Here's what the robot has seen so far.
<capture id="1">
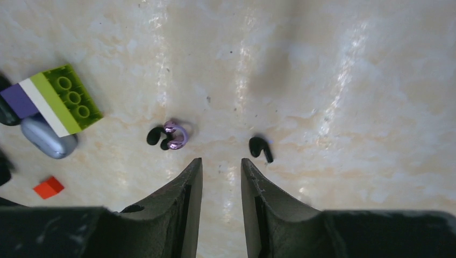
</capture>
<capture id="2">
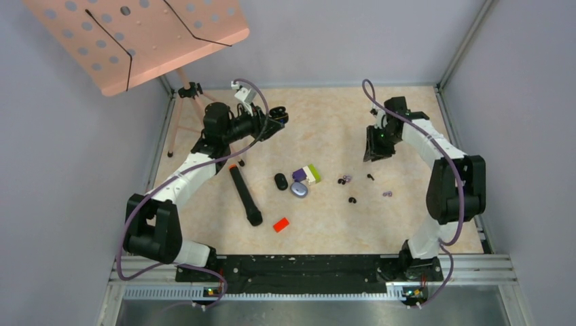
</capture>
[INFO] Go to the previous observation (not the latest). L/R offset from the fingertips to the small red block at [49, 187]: 0.269 m to the left.
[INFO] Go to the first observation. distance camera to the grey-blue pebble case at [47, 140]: 0.268 m.
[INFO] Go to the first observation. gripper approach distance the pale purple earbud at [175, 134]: 0.068 m.
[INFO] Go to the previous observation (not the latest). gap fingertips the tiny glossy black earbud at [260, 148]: 0.070 m.
